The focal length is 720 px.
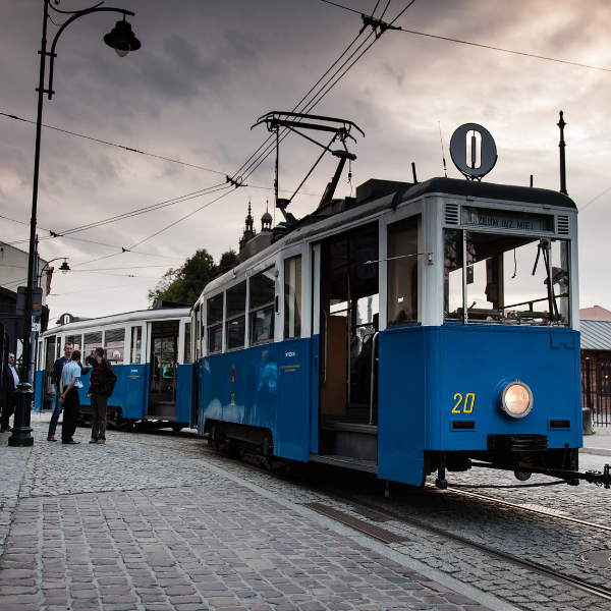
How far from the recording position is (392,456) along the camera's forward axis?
6441mm

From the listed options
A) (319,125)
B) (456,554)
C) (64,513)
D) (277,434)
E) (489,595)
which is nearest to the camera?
(489,595)

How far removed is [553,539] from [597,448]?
8.55 metres

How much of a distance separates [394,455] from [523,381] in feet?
4.27

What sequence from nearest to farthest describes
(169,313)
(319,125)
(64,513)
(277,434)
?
(64,513) → (277,434) → (319,125) → (169,313)

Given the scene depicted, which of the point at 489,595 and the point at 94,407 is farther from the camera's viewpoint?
the point at 94,407

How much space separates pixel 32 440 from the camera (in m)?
12.5

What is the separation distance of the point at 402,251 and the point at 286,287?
89.7 inches

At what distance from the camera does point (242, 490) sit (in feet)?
25.7

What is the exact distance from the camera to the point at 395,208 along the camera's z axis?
6777 mm

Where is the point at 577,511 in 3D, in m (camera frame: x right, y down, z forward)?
(2.68, 2.03, 7.11)

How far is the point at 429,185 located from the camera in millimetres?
6359

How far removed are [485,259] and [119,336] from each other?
1357 cm

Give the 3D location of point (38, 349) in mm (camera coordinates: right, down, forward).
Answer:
(-9447, 1565, 25578)

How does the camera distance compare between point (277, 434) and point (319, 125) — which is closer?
point (277, 434)

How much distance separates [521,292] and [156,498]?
158 inches

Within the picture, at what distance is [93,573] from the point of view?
4414 millimetres

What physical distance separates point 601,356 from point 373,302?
89.7 feet

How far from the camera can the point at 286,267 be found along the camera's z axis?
8703mm

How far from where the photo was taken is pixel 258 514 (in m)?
6.46

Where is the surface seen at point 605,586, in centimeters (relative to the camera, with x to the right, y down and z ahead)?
(187, 175, 450)

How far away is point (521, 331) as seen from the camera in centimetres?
639

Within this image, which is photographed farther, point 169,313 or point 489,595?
point 169,313
